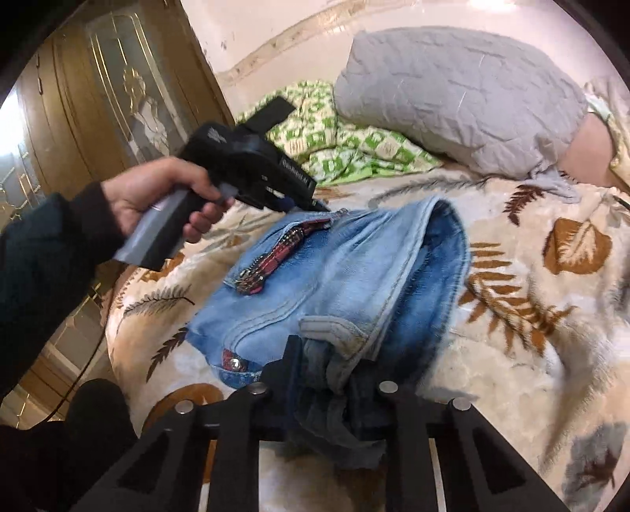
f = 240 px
Which of point (495, 150) and point (247, 342) is at the front, depth-wise?
point (247, 342)

Where along the depth axis is point (415, 148), counting from the camera?
0.397 m

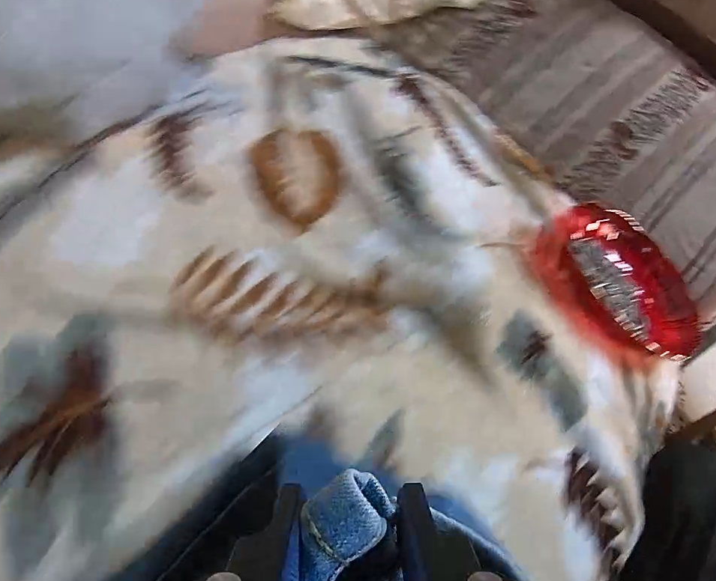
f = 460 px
Which of point (222, 429) and point (160, 289) is at the front, depth-wise?
point (222, 429)

Where along the depth axis is point (97, 96), counting from the camera?
0.326 m

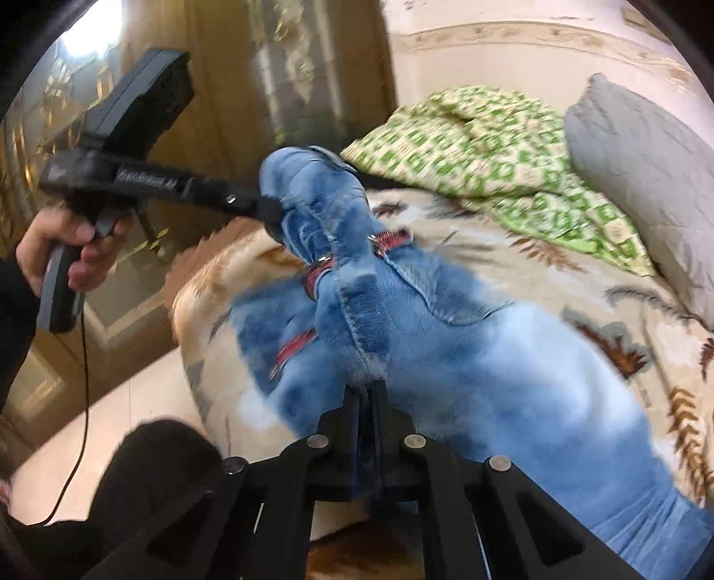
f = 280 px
Which of point (417, 185) and point (487, 154) is at the front, depth-wise?
point (487, 154)

Where along the depth axis is point (139, 342), counting from the camera?
0.790 m

